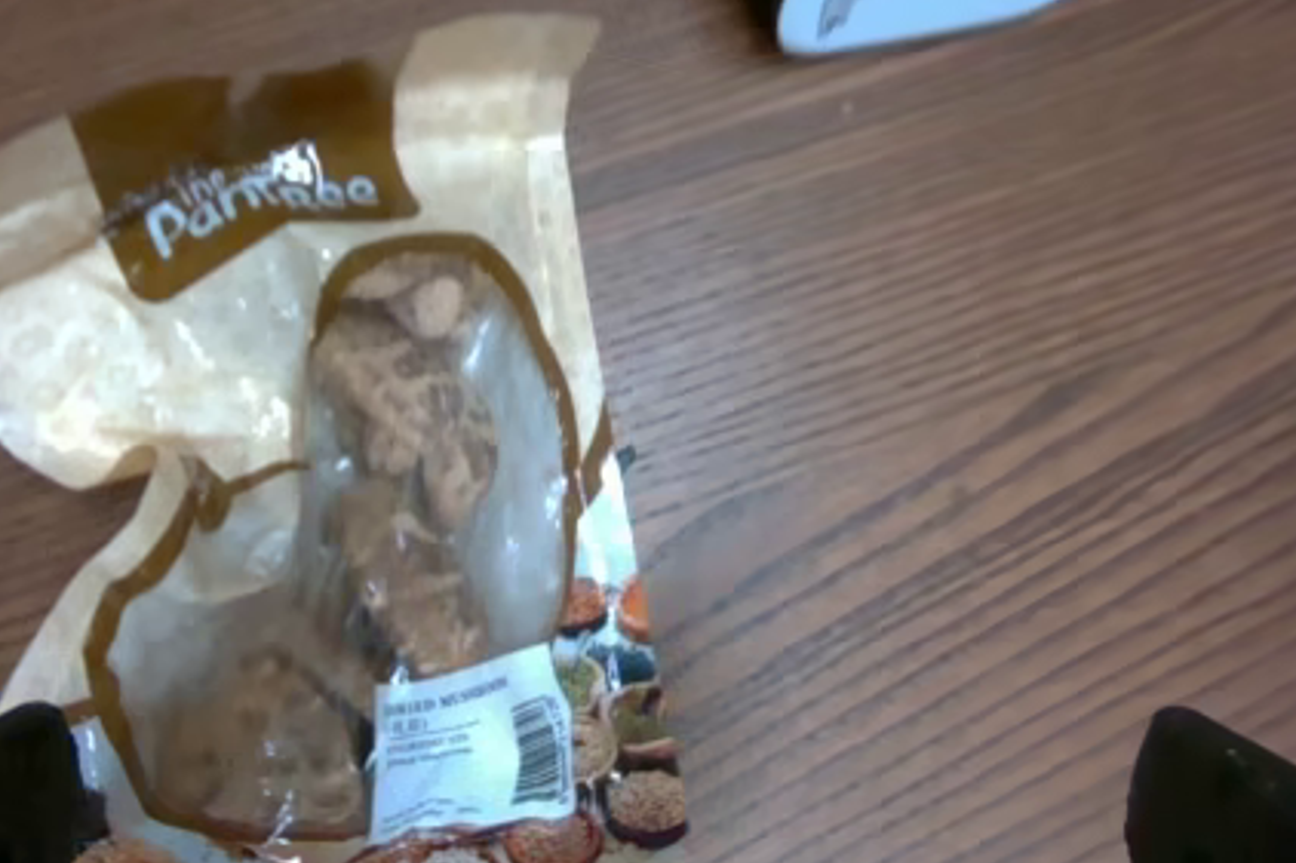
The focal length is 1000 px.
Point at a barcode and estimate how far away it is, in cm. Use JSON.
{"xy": [535, 729], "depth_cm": 21.7}
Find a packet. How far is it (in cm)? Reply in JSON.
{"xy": [234, 290], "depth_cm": 21.9}
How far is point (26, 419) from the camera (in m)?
0.215
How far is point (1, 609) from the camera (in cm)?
23.7
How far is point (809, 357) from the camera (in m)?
0.262
